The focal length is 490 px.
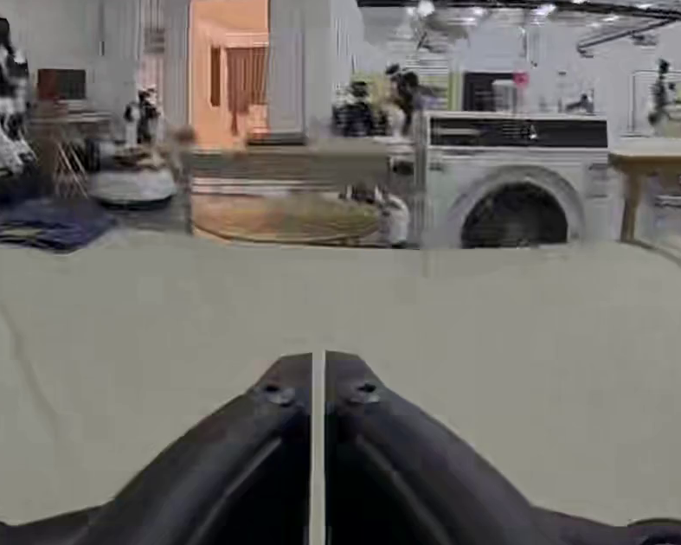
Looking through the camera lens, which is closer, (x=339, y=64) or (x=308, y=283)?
(x=308, y=283)

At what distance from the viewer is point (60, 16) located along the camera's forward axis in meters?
4.591

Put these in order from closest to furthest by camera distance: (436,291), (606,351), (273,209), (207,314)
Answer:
(606,351), (207,314), (436,291), (273,209)

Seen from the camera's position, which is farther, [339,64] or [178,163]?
[339,64]

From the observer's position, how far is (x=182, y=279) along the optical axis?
822 mm

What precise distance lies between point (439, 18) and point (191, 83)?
4.490m

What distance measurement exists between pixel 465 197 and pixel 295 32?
5.256 meters

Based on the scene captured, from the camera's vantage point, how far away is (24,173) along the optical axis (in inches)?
121.89

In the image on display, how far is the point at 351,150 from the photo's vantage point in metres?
1.524

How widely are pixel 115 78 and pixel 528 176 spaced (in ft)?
18.366

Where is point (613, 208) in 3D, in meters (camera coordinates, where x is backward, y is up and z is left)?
(-1.427, 0.158, -0.871)

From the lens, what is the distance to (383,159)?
1.534 metres

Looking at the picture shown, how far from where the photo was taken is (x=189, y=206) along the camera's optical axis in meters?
1.839

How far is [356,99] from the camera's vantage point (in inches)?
108.14

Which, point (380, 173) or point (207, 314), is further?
point (380, 173)

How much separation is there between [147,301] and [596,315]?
66.6 centimetres

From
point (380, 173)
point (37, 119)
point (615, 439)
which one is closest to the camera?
point (615, 439)

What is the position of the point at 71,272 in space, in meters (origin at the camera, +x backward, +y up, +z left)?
(-0.785, -0.020, 0.466)

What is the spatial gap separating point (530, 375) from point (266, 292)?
1.387 feet

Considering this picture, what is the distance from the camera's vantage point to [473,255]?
0.998 m

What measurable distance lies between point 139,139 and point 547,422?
369.4cm

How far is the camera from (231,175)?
1.606 meters

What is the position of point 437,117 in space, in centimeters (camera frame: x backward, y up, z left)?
(-137.1, 44.4, -28.9)
